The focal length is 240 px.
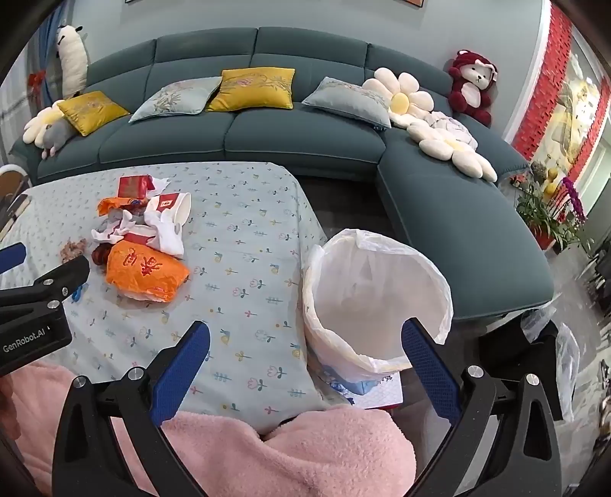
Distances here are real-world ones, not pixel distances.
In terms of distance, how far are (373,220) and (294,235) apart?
863 mm

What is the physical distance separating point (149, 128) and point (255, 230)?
3.028 feet

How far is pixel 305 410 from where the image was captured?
0.845 feet

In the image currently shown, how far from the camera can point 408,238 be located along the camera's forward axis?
70.3 cm

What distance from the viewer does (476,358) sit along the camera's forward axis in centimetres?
76.4

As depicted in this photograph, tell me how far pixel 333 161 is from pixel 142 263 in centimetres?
87.5

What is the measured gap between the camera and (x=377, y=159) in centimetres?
96.7

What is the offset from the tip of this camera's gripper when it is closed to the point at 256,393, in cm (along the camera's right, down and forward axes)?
(-6.4, 13.3, 12.5)

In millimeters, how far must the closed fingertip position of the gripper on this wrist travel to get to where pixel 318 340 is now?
186

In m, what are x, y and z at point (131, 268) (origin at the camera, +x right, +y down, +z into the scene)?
(-0.259, 0.017, 0.280)

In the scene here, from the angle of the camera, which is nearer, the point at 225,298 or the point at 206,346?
the point at 206,346

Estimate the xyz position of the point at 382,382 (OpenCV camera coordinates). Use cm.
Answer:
(18.4, 30.5, 50.0)

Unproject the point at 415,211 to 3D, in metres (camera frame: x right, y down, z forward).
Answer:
(0.350, -0.148, 0.701)

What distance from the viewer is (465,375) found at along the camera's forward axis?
0.06m

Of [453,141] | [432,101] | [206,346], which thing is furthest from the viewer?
[432,101]

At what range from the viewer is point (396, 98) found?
3.793 feet

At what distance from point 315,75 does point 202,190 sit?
3.835 feet

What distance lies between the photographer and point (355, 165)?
0.99 meters

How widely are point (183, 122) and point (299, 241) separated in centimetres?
89.3

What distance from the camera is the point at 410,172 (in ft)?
2.62

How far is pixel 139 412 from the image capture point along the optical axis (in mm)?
46

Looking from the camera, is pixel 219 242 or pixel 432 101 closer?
pixel 219 242

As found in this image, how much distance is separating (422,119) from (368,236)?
1311 millimetres

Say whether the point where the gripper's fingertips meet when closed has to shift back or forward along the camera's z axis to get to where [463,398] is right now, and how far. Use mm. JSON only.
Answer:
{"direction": "back", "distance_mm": 72}

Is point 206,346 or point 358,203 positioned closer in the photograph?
point 206,346

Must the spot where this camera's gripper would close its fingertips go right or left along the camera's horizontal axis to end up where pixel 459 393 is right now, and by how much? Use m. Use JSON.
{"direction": "right", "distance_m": 0.051}

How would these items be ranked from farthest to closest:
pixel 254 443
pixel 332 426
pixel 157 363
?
1. pixel 332 426
2. pixel 254 443
3. pixel 157 363
